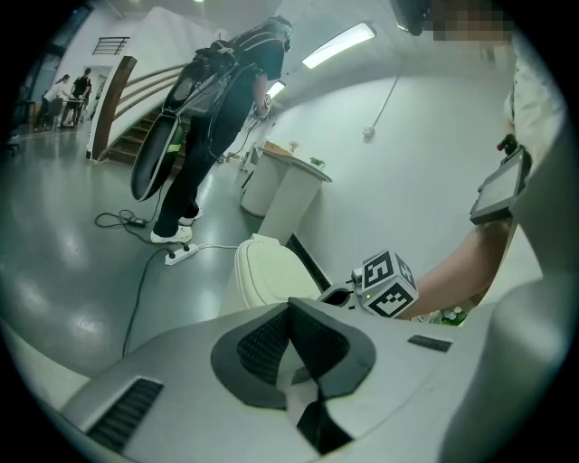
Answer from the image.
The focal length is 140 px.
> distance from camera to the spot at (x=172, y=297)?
467 mm
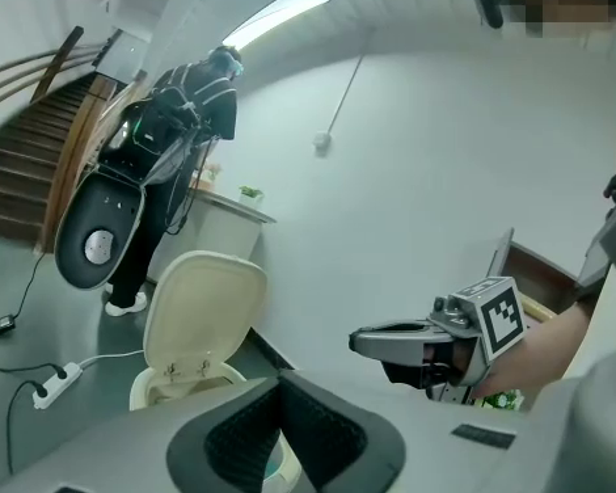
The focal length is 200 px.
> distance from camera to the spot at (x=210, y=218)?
890 mm
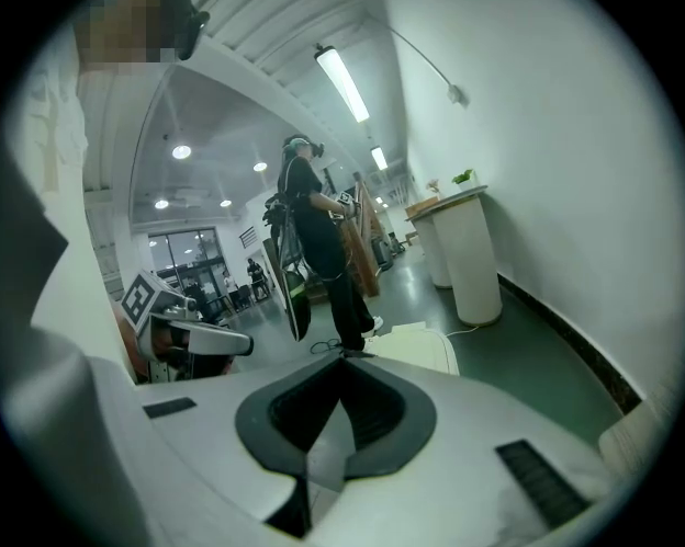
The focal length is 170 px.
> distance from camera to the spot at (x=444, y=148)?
1229 mm
